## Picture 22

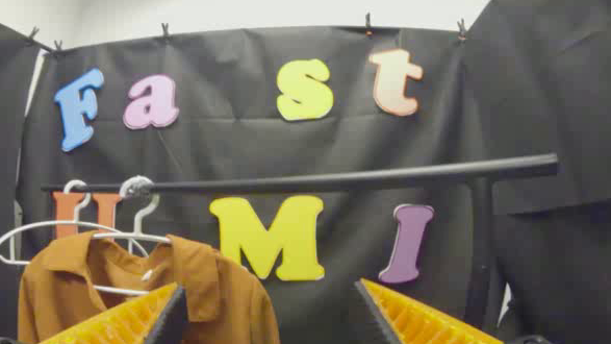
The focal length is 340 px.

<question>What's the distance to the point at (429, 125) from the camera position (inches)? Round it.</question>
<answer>48</answer>
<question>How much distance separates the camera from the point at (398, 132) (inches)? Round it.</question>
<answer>47</answer>
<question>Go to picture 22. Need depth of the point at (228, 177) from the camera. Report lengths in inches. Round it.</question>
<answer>43</answer>
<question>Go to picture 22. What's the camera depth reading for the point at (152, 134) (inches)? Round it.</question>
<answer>43</answer>
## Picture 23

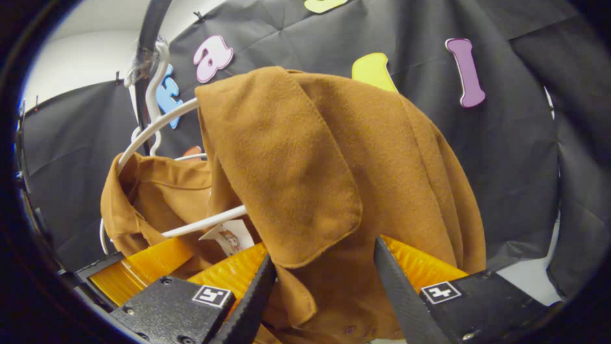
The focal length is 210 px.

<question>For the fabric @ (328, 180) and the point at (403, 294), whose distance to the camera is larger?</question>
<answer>fabric @ (328, 180)</answer>
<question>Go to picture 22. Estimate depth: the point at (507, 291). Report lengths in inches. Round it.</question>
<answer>39</answer>
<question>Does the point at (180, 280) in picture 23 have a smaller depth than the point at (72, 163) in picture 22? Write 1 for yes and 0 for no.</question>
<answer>1</answer>
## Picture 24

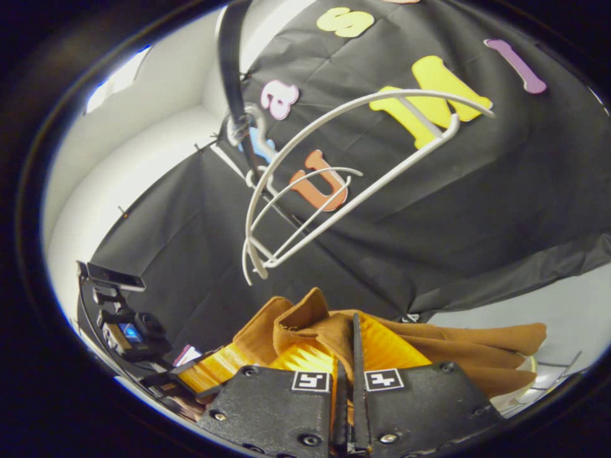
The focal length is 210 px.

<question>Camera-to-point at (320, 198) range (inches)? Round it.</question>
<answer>42</answer>
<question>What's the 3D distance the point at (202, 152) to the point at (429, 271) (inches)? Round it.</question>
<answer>67</answer>
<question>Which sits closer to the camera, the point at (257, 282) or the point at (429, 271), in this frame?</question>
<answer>point at (429, 271)</answer>
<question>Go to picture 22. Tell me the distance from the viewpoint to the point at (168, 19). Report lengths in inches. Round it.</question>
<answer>61</answer>
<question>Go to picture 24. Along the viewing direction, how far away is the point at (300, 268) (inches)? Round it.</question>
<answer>44</answer>
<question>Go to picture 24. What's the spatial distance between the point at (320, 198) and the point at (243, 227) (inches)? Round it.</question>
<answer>20</answer>
